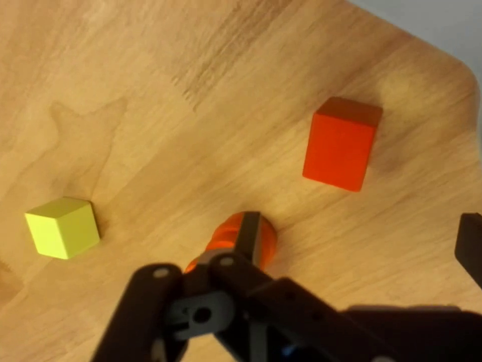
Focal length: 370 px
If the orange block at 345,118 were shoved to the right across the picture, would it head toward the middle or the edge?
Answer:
the edge
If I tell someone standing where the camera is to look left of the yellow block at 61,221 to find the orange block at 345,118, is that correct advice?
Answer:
no
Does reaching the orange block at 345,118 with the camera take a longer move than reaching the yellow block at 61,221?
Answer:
no
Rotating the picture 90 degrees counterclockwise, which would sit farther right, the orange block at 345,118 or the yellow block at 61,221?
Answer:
the yellow block
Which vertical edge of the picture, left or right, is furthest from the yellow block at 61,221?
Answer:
right
